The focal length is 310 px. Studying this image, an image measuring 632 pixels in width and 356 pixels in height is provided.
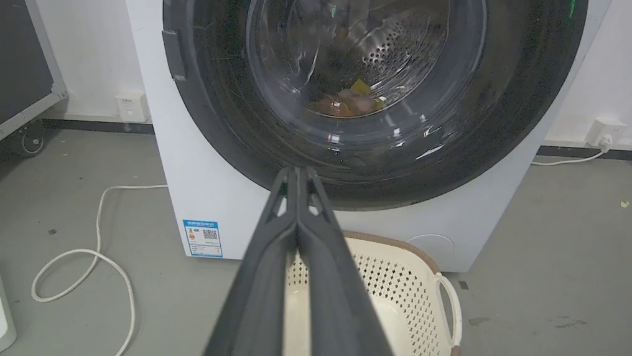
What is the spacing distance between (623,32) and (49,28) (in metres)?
1.779

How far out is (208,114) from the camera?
1.352 ft

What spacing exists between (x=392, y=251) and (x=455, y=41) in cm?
36.6

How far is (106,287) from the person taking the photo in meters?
0.617

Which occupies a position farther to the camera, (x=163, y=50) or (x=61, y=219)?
(x=61, y=219)

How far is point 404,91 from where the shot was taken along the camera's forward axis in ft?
1.507

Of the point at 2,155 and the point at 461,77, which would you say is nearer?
the point at 461,77

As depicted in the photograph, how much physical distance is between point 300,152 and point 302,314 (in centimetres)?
31.5

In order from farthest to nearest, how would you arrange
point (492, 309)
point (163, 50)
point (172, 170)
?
point (492, 309)
point (172, 170)
point (163, 50)

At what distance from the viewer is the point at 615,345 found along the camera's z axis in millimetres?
594

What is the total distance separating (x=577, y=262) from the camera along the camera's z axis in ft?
2.458

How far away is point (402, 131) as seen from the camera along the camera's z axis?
476 mm

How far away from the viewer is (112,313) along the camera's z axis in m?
0.576

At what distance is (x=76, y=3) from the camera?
32.67 inches

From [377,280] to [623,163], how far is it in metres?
1.160

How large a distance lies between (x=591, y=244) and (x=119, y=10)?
4.834 feet

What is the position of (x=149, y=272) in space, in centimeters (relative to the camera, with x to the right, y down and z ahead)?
(-35.9, 20.5, 65.0)

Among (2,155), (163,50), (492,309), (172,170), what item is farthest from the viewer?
(2,155)

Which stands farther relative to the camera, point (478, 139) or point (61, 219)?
point (61, 219)

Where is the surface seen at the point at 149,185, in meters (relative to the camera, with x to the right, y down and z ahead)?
(-0.492, 0.023, 0.876)

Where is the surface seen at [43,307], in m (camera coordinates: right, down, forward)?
(-0.537, 0.258, 0.571)

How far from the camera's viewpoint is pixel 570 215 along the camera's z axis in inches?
34.71

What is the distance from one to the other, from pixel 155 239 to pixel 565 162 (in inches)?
52.91
